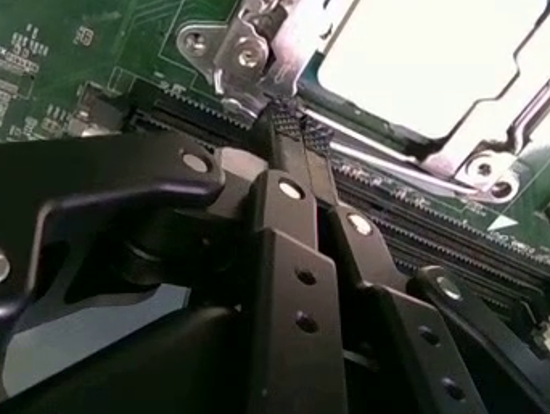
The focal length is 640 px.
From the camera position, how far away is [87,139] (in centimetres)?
10.2

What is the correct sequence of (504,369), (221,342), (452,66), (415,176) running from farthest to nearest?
(415,176)
(452,66)
(504,369)
(221,342)

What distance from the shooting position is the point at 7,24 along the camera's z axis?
0.153 meters

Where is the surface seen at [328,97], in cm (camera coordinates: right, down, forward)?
(1.3, -2.7, 16.0)

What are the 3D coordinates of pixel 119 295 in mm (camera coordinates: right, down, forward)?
(-26, 15, 107)

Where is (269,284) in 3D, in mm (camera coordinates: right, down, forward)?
(-1, 10, 87)

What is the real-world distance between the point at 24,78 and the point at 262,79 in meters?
0.062

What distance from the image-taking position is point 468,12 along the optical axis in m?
0.145

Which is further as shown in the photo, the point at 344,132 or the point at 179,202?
the point at 344,132

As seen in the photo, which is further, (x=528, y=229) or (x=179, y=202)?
(x=528, y=229)

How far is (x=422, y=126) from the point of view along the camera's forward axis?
0.162m

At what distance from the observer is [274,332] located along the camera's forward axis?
78mm

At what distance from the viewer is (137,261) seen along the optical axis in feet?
0.346

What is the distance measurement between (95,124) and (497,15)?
0.096 meters

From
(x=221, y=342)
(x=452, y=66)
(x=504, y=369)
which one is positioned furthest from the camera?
(x=452, y=66)

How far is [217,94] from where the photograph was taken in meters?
0.160

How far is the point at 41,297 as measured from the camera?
3.54 inches

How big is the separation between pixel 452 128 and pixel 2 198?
117 mm

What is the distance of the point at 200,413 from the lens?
0.236 feet

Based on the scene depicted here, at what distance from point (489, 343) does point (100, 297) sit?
2.56 inches

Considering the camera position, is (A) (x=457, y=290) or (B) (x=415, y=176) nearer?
(A) (x=457, y=290)

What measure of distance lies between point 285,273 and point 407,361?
0.066ft

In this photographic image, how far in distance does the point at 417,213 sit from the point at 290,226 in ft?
0.287
